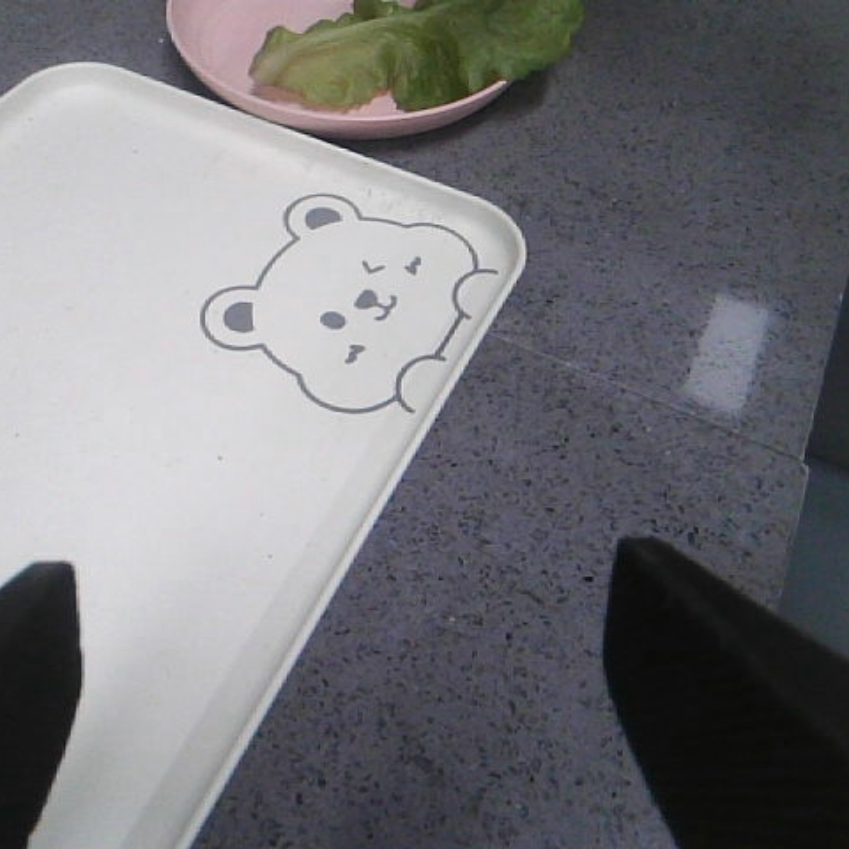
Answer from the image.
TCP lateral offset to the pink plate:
Left 6 centimeters.
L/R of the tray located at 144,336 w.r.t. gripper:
Left.
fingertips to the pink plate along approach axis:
41 centimeters.
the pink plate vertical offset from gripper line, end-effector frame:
Up 7 centimeters.
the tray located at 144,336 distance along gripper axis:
24 centimeters.
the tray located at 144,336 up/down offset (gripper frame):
Down 4 centimeters.
